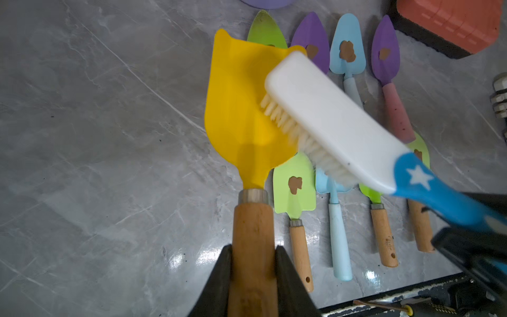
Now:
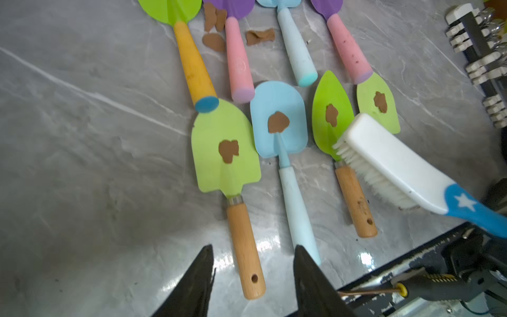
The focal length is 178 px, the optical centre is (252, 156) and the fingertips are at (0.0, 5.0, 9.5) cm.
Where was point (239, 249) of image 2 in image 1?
[298, 257]
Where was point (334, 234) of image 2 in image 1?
[361, 257]
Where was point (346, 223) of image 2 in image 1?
[372, 251]
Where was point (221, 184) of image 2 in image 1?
[288, 208]
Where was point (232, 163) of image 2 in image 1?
[296, 194]
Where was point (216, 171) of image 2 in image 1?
[285, 199]
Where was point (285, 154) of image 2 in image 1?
[335, 193]
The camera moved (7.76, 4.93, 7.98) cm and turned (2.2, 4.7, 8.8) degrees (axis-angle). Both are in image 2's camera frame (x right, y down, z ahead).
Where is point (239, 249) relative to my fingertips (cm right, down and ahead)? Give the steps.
Same point in image 1: (298, 257)
Lens distortion: small
With the camera's turn undone = (298, 257) rotated by (-2.2, -4.7, -8.8) degrees = (299, 257)
Parallax in x = 299 - 239 = 60 px
Pixels from centre = 299 - 252 = 47 px
Depth = (focal length * move right - pixels from centre * move ahead) / parallax = (178 * 7.76 - 47 * 7.98) / 60 = (1381.28 - 375.06) / 60 = 1006.22 / 60 = 16.8 cm
Right of the camera ~ -1.2 cm
Down from the camera ~ 8.2 cm
Offset = (right, down, depth) - fingertips = (-1.2, 8.2, 16.8) - (0.0, 5.0, 9.5) = (-1.2, 3.2, 7.3) cm
If I closed now, would that point be between the fingertips? no
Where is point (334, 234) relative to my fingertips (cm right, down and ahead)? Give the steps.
Same point in image 1: (361, 257)
Lens distortion: small
With the camera's turn undone = (361, 257) rotated by (-2.2, -4.7, -8.8) degrees = (358, 245)
Parallax in x = 358 - 334 = 24 px
Pixels from centre = 358 - 252 = 106 px
Depth = (focal length * move right - pixels from centre * move ahead) / parallax = (178 * 7.76 - 106 * 7.98) / 24 = (1381.28 - 845.88) / 24 = 535.4 / 24 = 22.3 cm
Right of the camera ~ 10.2 cm
Down from the camera ~ 9.1 cm
Offset = (right, down, depth) - fingertips = (10.2, 9.1, 22.3) - (0.0, 5.0, 9.5) = (10.2, 4.1, 12.8) cm
If I closed now, would that point be between the fingertips? no
